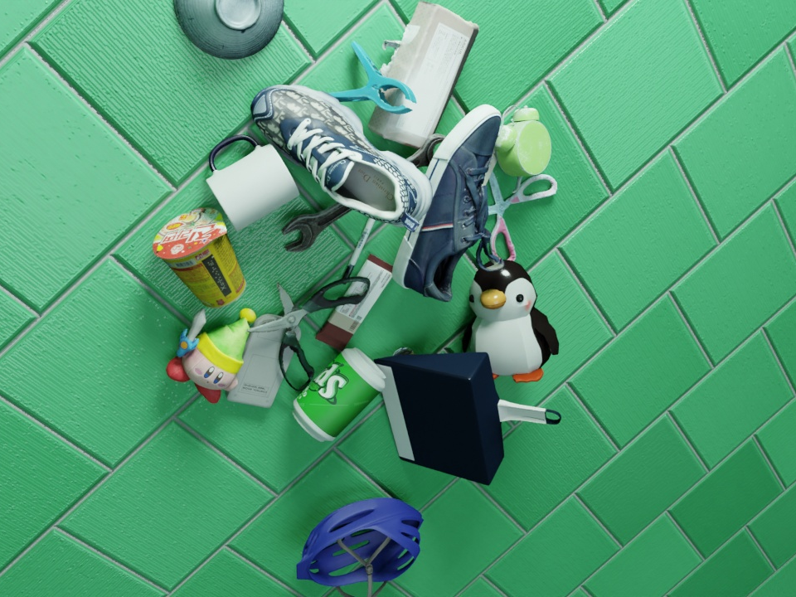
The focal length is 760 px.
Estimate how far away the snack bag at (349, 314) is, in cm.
117.0
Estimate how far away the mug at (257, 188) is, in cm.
100.3
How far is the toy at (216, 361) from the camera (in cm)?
109.6
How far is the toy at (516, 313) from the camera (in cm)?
122.1
